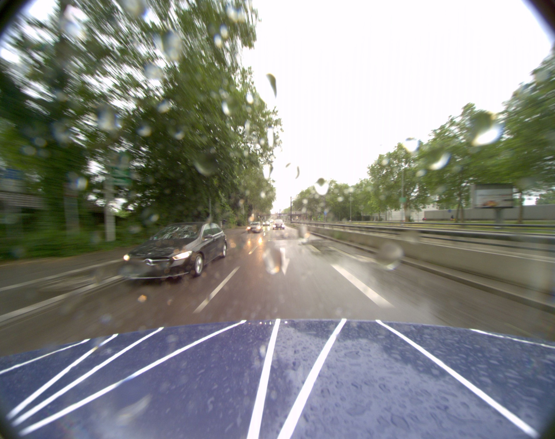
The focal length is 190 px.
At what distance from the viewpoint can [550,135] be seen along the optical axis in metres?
15.8

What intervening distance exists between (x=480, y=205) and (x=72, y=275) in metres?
70.5

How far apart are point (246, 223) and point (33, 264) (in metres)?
45.3

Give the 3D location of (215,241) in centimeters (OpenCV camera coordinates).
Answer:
(-231, 73, 709)

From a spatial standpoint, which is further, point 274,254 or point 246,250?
point 246,250

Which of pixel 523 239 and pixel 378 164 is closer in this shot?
pixel 523 239

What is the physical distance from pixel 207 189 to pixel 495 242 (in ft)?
70.1

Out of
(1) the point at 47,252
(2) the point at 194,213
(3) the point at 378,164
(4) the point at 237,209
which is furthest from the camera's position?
(3) the point at 378,164

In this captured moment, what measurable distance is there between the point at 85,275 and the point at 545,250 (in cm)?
1821

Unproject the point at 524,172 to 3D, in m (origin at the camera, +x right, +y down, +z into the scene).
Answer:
(21.49, -4.31, 17.05)

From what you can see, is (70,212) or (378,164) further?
(378,164)

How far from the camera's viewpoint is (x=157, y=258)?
4.77m

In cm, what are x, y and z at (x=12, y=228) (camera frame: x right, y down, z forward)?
(-1193, 31, 874)

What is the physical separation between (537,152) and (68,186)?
34816 mm

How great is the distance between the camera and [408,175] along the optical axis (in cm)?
4252

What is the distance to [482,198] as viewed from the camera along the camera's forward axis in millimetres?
22272

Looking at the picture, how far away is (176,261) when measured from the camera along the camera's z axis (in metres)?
5.02

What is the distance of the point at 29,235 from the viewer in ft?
30.7

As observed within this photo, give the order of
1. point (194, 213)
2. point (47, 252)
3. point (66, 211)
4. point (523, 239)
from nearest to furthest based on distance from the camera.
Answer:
point (47, 252)
point (66, 211)
point (523, 239)
point (194, 213)

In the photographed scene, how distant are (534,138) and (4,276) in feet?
113

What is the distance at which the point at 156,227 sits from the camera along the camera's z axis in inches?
568

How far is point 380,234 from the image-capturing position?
325 inches

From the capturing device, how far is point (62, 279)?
554 centimetres
